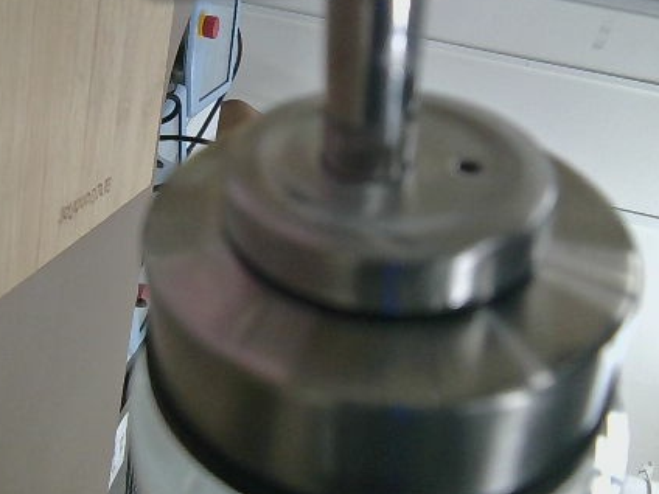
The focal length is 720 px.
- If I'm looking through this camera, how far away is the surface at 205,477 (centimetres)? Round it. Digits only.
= 13
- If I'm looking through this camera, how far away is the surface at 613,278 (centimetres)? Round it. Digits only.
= 14
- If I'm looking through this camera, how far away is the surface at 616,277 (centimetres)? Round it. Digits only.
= 14
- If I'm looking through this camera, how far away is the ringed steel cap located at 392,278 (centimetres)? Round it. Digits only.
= 12
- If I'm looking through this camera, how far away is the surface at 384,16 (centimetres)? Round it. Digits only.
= 11
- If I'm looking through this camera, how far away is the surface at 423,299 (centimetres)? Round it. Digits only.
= 12
